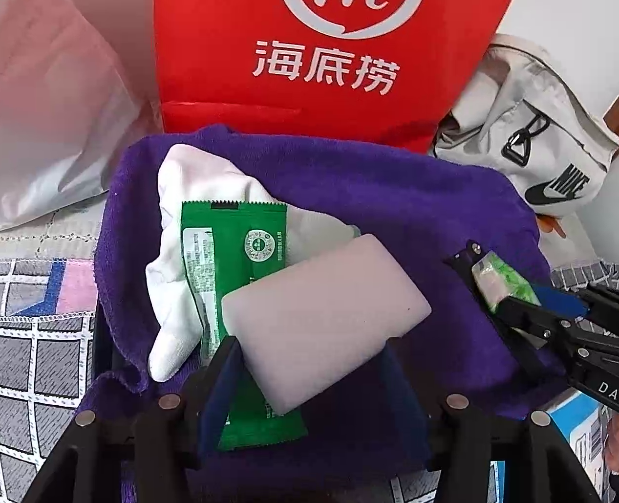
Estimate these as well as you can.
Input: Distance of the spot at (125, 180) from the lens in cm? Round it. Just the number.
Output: 15
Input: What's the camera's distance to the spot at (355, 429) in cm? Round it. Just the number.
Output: 14
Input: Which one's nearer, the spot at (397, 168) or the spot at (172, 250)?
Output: spot at (172, 250)
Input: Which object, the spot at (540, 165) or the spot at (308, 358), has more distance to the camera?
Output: spot at (540, 165)
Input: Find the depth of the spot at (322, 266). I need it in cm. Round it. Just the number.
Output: 12
